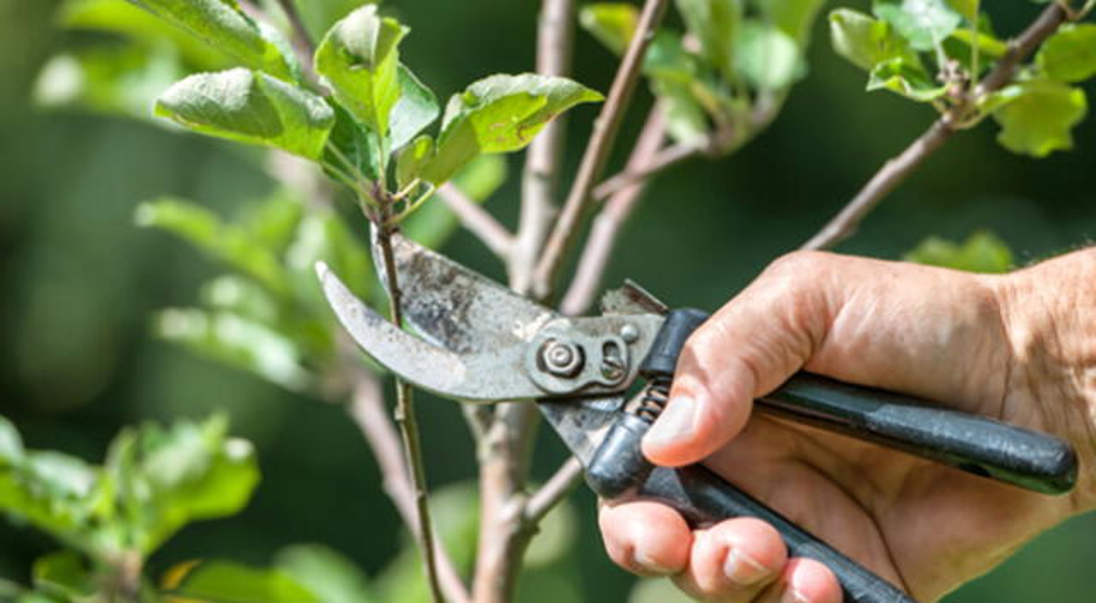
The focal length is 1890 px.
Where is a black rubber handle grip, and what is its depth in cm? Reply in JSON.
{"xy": [929, 432], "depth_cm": 50.3}
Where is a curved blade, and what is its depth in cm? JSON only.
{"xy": [427, 355], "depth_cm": 49.8}
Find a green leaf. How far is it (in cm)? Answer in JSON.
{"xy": [250, 110], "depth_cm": 44.3}
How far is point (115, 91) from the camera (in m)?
0.675
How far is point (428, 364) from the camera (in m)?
0.497
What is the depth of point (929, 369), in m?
0.551
